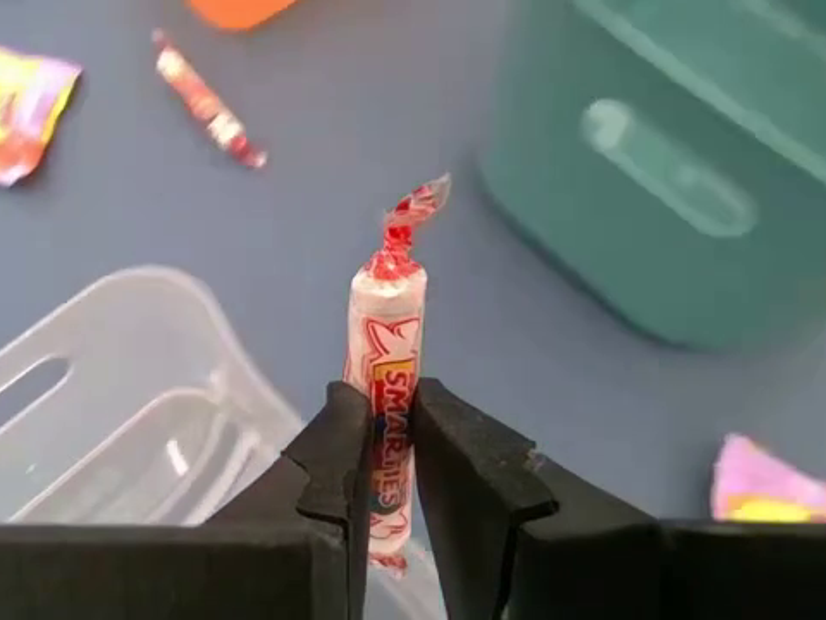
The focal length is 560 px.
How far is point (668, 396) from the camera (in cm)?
24.5
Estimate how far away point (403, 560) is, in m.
0.123
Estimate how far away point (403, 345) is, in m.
0.097
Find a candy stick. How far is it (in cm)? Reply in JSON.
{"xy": [384, 369], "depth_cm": 9.8}
